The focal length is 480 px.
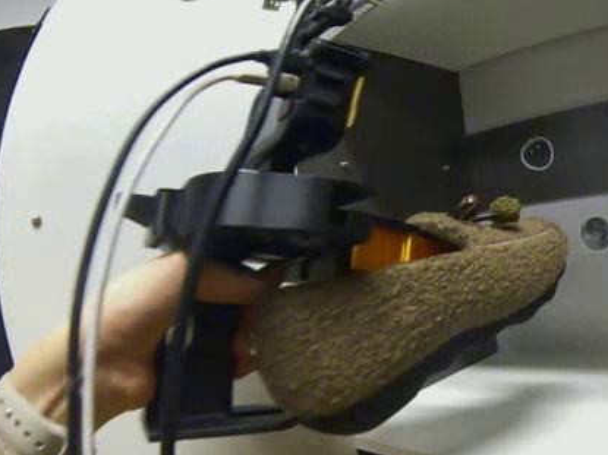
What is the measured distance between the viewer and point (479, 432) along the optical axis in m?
0.304

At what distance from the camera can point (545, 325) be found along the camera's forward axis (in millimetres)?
488

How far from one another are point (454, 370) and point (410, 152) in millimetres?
291

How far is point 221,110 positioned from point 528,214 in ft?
1.208

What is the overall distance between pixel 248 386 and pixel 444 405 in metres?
0.186

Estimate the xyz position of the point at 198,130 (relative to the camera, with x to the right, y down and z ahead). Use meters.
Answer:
(-0.096, -0.092, 0.381)

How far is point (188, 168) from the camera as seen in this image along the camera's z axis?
0.372m

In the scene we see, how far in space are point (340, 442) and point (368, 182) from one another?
28.4 cm

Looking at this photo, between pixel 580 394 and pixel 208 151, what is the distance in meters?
0.397

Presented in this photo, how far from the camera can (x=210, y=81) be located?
0.392 metres

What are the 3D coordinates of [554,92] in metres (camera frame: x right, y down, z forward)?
(0.268, -0.194, 0.475)

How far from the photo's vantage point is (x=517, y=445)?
0.856 feet

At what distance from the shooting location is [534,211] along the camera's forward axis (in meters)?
0.497

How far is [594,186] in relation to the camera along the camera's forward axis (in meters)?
0.434

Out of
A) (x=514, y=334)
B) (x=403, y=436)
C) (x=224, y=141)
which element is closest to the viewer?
(x=403, y=436)

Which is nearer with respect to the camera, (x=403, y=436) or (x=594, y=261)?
(x=403, y=436)

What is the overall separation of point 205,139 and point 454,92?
358 mm

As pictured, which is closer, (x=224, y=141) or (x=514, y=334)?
(x=224, y=141)

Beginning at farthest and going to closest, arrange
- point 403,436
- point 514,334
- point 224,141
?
point 514,334, point 224,141, point 403,436

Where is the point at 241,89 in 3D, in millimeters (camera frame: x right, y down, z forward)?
(-69, -138, 406)

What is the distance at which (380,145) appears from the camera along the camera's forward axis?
19.49 inches

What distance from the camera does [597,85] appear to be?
0.430m
